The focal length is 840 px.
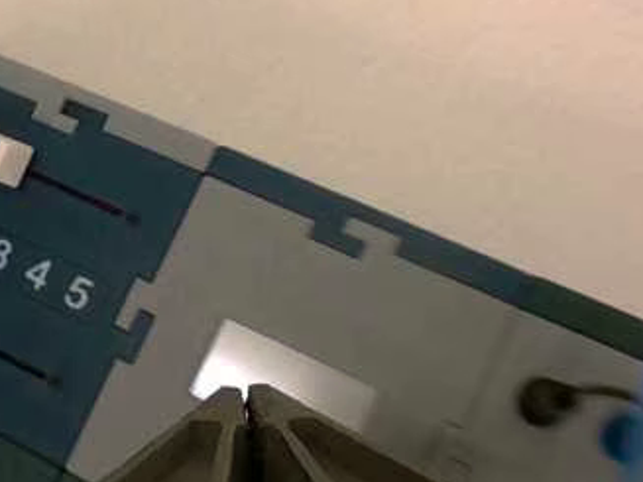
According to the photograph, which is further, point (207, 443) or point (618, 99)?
point (618, 99)

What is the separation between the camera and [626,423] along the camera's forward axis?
23.3 cm

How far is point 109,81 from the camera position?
1.172ft

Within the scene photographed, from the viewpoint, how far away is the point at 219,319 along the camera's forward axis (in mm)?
247

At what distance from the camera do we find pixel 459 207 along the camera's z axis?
337mm

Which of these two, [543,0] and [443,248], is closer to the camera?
[443,248]

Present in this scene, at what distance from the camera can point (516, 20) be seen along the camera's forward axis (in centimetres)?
34.9

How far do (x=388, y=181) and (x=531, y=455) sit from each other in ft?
0.45

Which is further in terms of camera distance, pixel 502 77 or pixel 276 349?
pixel 502 77

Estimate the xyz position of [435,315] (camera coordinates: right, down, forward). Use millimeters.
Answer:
(31, 21, 244)

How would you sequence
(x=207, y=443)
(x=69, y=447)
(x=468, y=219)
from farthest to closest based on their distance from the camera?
1. (x=468, y=219)
2. (x=69, y=447)
3. (x=207, y=443)

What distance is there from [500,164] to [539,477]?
5.57 inches

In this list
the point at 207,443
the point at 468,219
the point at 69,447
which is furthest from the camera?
the point at 468,219

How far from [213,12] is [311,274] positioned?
161 mm

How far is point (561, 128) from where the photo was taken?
34.0 centimetres

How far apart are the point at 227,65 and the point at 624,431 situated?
0.694 feet

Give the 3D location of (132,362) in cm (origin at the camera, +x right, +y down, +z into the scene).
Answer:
(-5.7, 3.7, 24.6)

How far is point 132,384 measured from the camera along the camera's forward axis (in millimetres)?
244

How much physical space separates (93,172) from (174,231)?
0.03 meters

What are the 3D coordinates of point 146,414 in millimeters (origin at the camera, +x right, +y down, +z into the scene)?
(-52, 51, 243)

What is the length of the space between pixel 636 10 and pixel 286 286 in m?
0.19

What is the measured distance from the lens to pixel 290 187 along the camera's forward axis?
0.25 m

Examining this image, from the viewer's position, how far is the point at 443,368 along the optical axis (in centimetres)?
24.0
